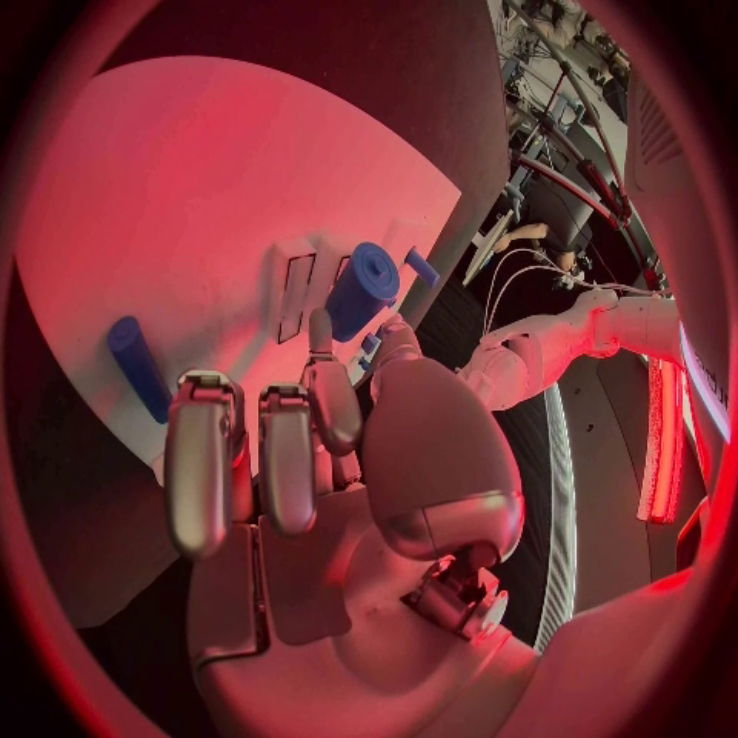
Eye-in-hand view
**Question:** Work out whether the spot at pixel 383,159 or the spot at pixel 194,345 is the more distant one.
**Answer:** The spot at pixel 383,159 is the farther one.

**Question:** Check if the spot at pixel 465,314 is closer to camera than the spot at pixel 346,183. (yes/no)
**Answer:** No

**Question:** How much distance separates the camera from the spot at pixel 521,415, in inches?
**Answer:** Approximately 66.1 inches.

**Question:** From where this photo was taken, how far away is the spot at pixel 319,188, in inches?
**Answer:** 3.6 inches, roughly.

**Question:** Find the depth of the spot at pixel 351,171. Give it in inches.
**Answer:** The camera is 3.9 inches from the spot at pixel 351,171.

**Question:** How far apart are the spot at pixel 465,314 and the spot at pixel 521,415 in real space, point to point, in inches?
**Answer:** Around 39.9 inches.

